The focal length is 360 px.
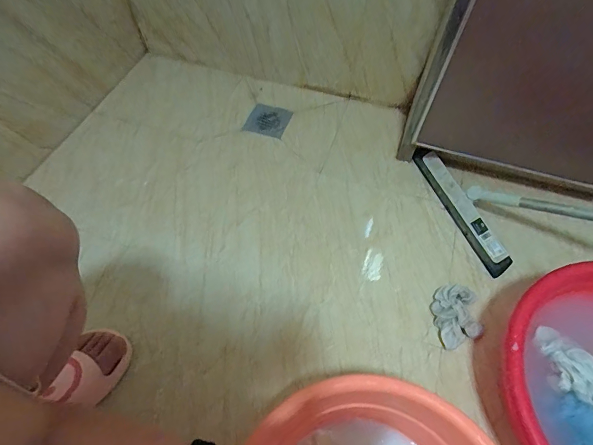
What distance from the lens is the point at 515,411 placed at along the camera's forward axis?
43.7cm

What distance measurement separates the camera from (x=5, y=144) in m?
0.720

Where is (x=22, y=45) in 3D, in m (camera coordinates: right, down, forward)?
(-0.578, -0.373, 0.751)

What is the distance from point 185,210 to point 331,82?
18.75 inches

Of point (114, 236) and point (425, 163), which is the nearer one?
point (114, 236)

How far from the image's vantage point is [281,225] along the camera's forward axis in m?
0.711

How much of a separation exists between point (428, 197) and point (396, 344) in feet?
1.036

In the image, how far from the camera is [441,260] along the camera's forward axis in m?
0.664

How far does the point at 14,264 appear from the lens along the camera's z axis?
0.250 metres

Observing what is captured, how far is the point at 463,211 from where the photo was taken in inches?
27.42

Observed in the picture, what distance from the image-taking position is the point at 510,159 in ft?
2.333

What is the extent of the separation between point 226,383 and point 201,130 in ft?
1.870

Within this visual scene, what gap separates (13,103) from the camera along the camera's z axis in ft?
2.424

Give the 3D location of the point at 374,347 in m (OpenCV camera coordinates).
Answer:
(0.127, 0.204, 0.583)

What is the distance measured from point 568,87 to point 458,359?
49.0 cm

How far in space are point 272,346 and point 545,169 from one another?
0.618m

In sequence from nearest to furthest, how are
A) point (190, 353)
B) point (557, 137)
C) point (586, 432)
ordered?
point (586, 432), point (190, 353), point (557, 137)

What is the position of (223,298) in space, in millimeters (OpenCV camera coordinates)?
(-130, 136, 635)

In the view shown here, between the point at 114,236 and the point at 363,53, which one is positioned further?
the point at 363,53

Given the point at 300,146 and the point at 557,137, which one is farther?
the point at 300,146

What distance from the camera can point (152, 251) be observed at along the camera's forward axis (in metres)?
0.674

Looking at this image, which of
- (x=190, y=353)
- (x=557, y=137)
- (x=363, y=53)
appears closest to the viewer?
(x=190, y=353)

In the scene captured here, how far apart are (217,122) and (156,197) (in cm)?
24.7
